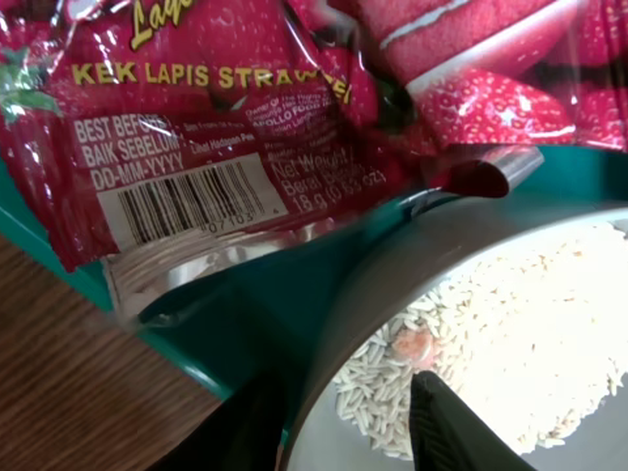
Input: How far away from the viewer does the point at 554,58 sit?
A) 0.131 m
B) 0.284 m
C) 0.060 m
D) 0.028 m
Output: C
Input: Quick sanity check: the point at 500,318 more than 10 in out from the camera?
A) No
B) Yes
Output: A
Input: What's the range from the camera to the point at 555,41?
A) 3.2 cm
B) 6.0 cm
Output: B
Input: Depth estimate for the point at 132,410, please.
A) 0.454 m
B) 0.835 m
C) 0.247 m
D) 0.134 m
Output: D
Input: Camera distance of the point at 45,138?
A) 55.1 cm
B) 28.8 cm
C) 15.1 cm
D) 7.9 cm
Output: D
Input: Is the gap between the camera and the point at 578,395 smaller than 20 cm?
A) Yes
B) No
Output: A
